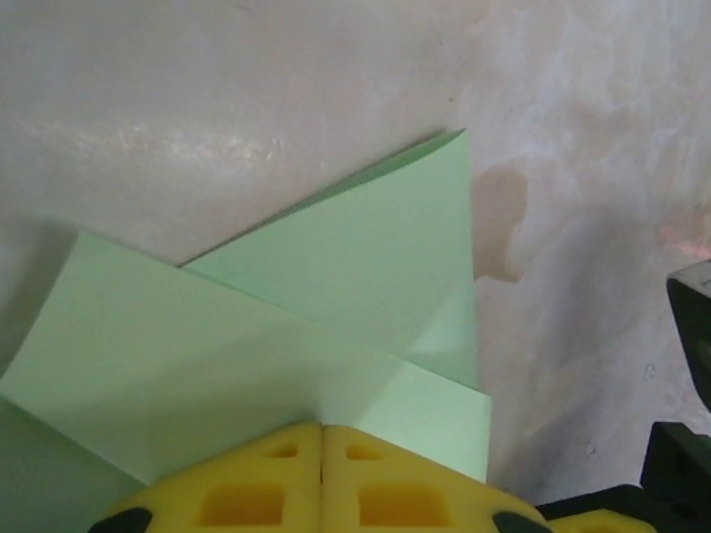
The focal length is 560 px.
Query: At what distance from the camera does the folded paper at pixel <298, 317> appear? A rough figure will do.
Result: 3 inches
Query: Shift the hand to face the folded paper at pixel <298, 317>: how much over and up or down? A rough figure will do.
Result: left: 0 inches, up: 1 inch
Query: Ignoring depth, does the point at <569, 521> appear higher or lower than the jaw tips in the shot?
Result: lower
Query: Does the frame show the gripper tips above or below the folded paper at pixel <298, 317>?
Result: below
